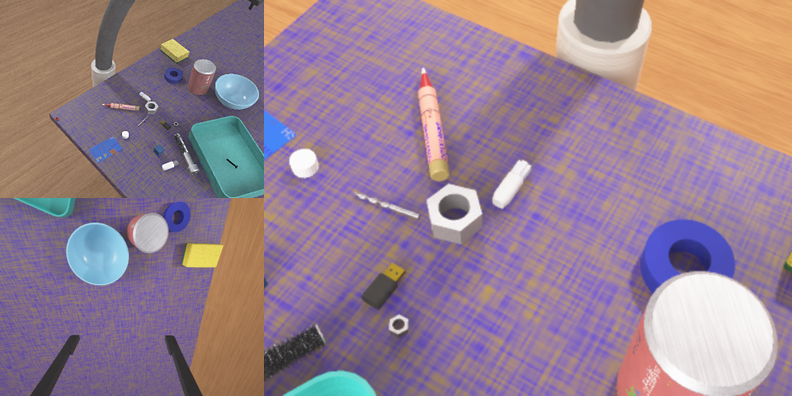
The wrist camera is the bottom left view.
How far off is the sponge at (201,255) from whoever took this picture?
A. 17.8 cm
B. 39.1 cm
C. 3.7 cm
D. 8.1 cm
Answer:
B. 39.1 cm
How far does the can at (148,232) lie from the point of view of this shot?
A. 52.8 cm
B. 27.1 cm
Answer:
B. 27.1 cm
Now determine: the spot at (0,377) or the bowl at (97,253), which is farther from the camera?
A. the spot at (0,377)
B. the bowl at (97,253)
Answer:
A. the spot at (0,377)
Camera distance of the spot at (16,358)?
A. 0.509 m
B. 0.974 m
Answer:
A. 0.509 m
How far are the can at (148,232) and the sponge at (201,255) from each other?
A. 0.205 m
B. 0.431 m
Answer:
A. 0.205 m
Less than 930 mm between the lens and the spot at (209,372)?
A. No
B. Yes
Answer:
A. No
